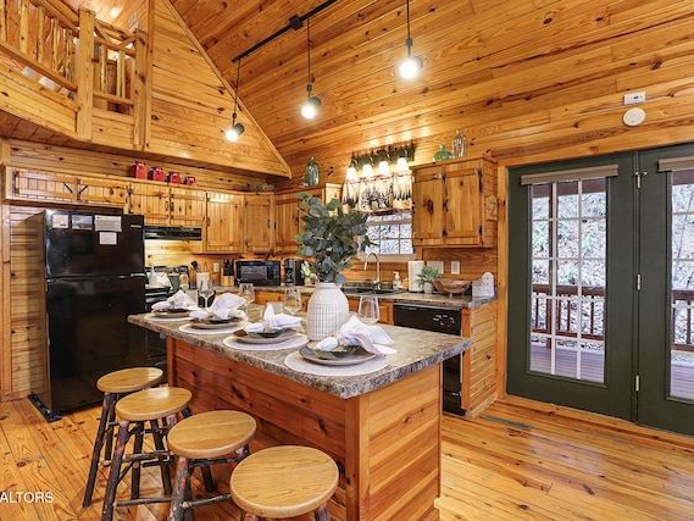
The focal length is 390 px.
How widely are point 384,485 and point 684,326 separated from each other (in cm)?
270

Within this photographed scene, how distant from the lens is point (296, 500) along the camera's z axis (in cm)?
111

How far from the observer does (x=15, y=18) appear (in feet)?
14.1

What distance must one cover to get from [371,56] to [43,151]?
10.8 feet

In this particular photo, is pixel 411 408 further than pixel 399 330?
No

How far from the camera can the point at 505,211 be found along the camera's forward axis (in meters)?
3.59

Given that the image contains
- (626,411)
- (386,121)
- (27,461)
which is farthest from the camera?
(386,121)

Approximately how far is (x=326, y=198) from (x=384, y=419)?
341cm

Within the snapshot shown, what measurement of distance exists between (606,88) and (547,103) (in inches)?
16.0

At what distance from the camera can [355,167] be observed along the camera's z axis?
181 inches

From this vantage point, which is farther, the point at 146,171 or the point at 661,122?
the point at 146,171

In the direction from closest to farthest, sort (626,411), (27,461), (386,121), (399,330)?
(399,330) → (27,461) → (626,411) → (386,121)

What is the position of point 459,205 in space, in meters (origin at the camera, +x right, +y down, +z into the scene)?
(1.00, -0.49, 3.51)

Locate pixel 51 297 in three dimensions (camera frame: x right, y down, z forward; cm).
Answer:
(-248, 31, 319)

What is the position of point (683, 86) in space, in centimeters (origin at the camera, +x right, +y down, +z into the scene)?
(229, -119, 272)

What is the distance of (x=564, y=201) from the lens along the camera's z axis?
337 cm

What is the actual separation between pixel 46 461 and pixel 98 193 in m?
2.40

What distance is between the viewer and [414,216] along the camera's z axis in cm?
381

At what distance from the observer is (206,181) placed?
498 centimetres

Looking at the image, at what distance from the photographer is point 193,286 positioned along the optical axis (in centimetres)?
470

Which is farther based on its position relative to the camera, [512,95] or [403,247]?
[403,247]

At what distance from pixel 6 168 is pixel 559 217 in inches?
188

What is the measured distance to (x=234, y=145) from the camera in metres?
4.87
